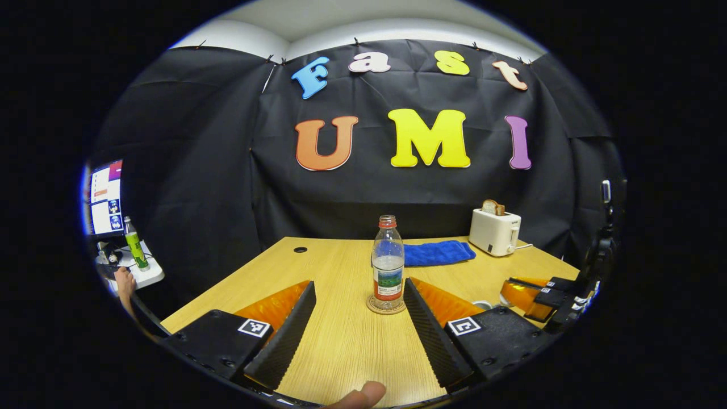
Are the camera and point [454, 94] separated by more than 1000 mm?
[a] Yes
[b] No
Answer: [b] No
Are the camera and point [498, 264] separated by more than 700 mm?
[a] No
[b] Yes
Answer: [a] No
Are the camera and point [344, 72] separated by more than 360 mm?
[a] Yes
[b] No
Answer: [a] Yes
Are the camera and point [277, 270] separated by more than 700 mm?
[a] No
[b] Yes
Answer: [a] No
